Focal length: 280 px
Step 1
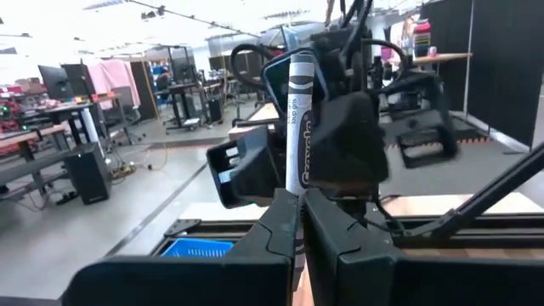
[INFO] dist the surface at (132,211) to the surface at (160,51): 346 cm
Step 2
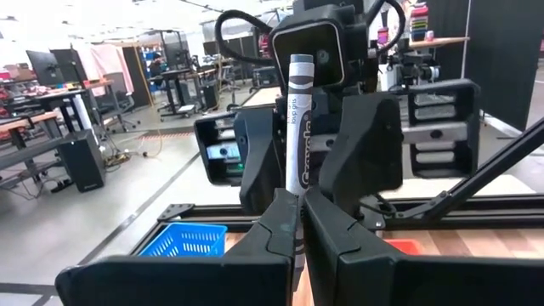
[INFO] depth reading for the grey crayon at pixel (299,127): 10 cm
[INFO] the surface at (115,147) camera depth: 394 cm
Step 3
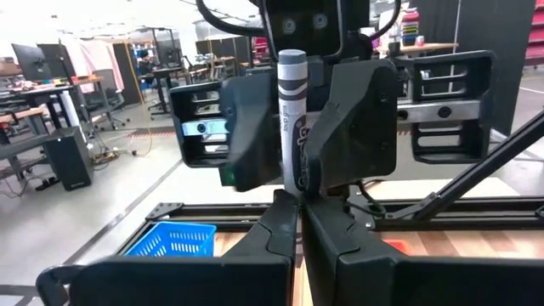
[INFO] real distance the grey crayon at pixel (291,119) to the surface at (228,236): 46 cm
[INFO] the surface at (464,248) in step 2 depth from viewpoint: 42 cm
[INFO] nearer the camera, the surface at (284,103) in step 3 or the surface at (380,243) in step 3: the surface at (380,243) in step 3
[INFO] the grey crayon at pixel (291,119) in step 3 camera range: 10 cm
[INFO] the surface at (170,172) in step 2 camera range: 317 cm
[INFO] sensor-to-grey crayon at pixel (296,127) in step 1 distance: 9 cm
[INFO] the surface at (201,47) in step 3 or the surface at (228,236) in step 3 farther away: the surface at (201,47) in step 3
